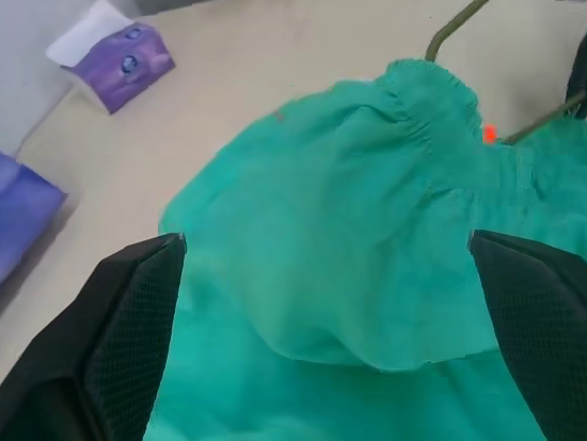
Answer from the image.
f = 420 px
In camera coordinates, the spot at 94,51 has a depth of 0.571 metres.
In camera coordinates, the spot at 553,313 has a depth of 0.072 metres.
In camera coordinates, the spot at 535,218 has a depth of 0.231 metres.
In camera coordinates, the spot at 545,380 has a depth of 0.075 metres.
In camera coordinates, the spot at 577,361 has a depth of 0.067 metres.
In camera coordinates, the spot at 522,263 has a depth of 0.081 metres.
